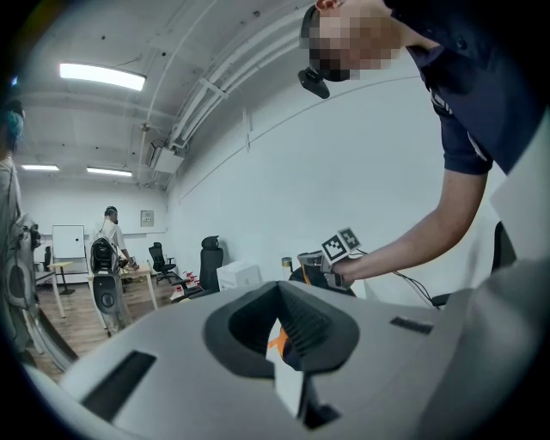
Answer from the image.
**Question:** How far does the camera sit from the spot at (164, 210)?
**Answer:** 3.86 m

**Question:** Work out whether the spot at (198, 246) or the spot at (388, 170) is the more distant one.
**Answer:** the spot at (198, 246)

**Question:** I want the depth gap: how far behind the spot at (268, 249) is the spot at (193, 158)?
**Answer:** 1.16 m

